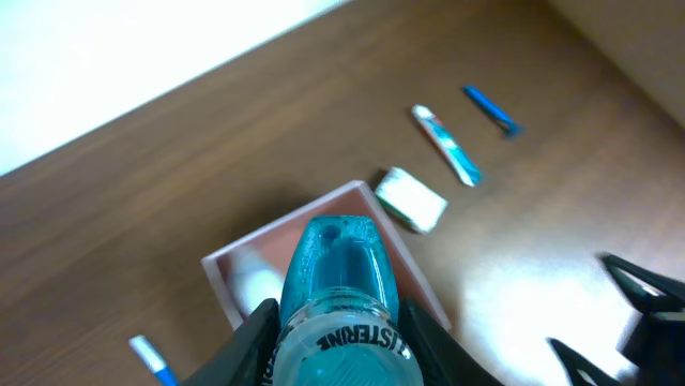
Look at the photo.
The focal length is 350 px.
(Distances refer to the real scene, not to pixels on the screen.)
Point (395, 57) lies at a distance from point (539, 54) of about 12 inches.
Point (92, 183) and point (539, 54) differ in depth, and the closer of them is point (92, 183).
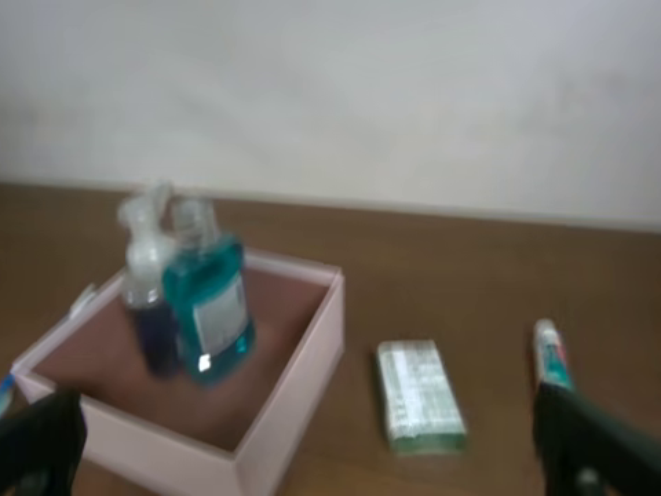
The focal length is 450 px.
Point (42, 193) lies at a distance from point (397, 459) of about 29 inches.
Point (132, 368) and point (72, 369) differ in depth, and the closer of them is point (72, 369).
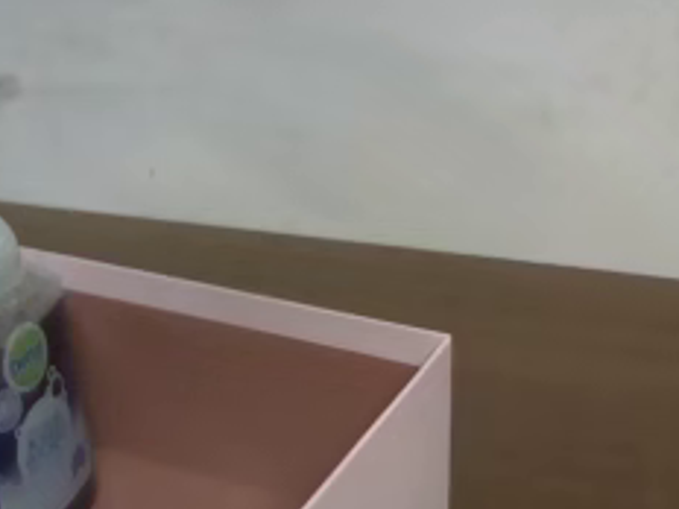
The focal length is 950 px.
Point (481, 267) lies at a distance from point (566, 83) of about 5 inches.
